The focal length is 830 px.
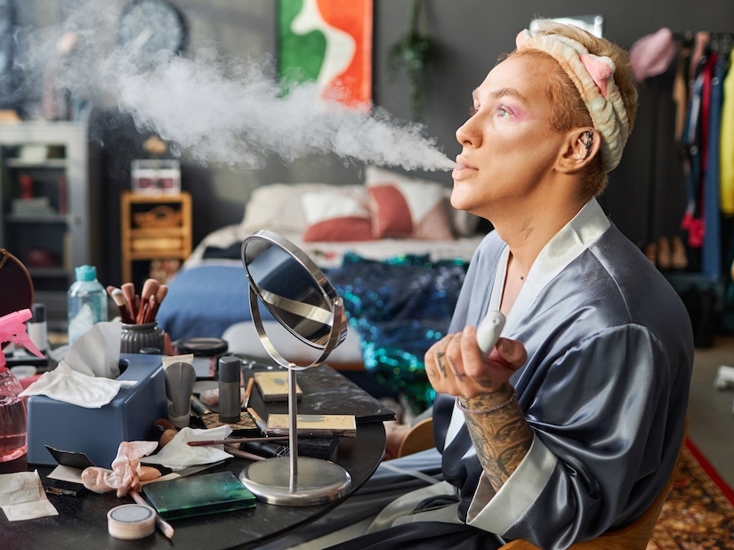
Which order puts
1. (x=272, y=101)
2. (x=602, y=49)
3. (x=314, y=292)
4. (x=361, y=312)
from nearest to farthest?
(x=314, y=292), (x=602, y=49), (x=361, y=312), (x=272, y=101)

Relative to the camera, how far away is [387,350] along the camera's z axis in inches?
120

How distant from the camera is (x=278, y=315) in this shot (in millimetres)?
1252

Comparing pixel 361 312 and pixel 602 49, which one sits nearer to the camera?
pixel 602 49

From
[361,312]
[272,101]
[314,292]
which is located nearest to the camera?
[314,292]

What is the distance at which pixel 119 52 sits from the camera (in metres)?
5.91

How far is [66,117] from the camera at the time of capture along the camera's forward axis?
18.5ft

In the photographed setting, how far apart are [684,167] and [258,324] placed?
5153 mm

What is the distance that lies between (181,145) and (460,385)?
510 centimetres

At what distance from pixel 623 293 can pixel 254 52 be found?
5030 mm

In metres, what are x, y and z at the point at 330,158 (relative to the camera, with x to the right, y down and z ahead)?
(-0.26, -0.82, 5.88)

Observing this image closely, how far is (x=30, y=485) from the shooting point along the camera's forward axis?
117 centimetres

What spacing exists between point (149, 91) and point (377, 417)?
11.1 ft

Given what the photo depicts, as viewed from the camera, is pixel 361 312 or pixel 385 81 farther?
pixel 385 81

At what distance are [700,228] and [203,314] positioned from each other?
3646 millimetres

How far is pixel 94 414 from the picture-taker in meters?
1.24

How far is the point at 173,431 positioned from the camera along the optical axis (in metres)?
1.35

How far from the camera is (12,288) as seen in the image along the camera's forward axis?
1.77 metres

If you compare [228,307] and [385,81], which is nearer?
[228,307]

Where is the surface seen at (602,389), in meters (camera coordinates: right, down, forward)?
(0.33, 0.16, 1.18)

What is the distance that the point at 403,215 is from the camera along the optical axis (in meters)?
5.16

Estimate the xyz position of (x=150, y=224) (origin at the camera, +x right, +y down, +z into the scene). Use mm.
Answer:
(-1503, -349, 5749)

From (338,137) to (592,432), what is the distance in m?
3.96
